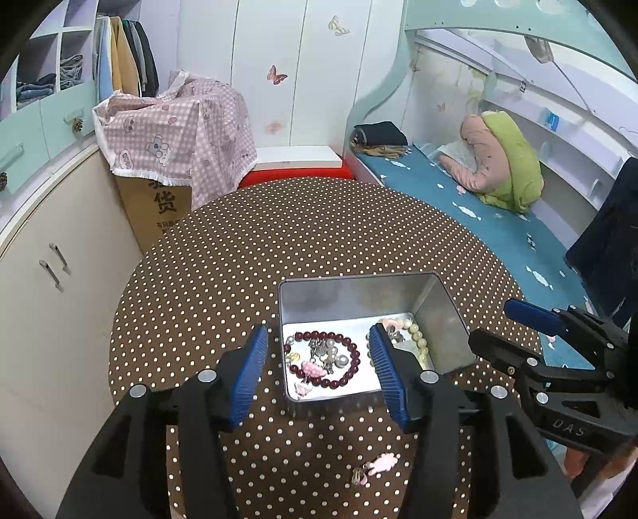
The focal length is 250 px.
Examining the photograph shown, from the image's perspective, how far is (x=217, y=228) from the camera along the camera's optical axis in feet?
1.12

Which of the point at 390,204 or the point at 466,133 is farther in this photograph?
the point at 466,133

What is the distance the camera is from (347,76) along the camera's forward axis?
125.1 cm

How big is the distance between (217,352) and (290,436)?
0.339 ft

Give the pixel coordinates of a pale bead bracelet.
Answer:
(419, 335)

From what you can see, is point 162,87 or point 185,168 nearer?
point 185,168

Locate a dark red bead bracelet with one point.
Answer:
(351, 369)

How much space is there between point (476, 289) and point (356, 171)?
4.436 ft

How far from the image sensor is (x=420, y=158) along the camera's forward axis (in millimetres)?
1535

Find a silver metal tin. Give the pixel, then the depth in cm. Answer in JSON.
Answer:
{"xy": [359, 291], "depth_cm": 21.6}

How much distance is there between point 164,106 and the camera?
1.982 ft

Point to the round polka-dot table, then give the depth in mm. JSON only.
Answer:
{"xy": [278, 223], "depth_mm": 360}

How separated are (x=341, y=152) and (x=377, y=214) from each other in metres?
1.47

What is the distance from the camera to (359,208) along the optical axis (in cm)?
41.1

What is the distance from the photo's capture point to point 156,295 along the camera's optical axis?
24.7cm

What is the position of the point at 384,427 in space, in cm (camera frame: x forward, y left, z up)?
(17.6, -5.6, -13.8)

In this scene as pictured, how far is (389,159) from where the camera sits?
4.635 ft

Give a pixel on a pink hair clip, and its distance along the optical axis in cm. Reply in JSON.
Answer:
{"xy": [379, 465], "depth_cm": 14.6}

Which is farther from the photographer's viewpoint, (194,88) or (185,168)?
(194,88)

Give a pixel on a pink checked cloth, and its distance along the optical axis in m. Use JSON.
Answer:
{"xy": [175, 132], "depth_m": 0.659}

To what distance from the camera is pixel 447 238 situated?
379mm

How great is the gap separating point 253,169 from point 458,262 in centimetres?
127.3

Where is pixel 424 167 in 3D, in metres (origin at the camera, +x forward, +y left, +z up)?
(1.414, -0.676, 0.656)
